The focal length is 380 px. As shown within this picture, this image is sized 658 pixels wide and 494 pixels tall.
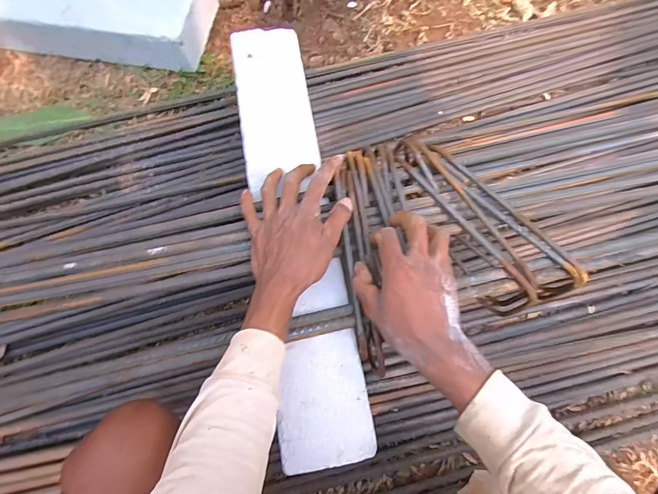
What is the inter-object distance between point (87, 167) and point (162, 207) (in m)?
0.21

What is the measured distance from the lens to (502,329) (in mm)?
641

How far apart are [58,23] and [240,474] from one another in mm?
985

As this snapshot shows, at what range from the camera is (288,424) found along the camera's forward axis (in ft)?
1.31

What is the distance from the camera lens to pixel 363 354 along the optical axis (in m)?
0.41

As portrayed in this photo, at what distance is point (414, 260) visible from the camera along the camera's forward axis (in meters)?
0.37

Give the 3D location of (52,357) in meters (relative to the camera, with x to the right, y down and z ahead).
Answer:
(-0.471, 0.188, 0.644)

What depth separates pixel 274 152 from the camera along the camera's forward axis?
53.7 cm

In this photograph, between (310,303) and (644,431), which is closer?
(310,303)

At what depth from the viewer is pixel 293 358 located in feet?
1.36

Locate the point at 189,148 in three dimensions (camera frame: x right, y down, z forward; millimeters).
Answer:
(-289, -204, 780)

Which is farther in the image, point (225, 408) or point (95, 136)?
point (95, 136)

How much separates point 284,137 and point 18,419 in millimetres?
633

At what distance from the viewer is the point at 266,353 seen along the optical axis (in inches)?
13.74

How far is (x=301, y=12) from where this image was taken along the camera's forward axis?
0.93m

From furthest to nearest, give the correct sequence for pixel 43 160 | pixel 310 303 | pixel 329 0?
pixel 329 0
pixel 43 160
pixel 310 303

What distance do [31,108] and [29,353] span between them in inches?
22.00

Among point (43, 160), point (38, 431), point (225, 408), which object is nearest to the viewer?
point (225, 408)

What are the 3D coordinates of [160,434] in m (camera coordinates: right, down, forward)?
(-0.159, 0.178, 0.359)

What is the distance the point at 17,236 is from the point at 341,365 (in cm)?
71.1

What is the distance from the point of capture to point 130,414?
341 millimetres

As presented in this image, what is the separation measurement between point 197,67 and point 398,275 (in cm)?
74.8

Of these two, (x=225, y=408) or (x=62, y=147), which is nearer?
(x=225, y=408)
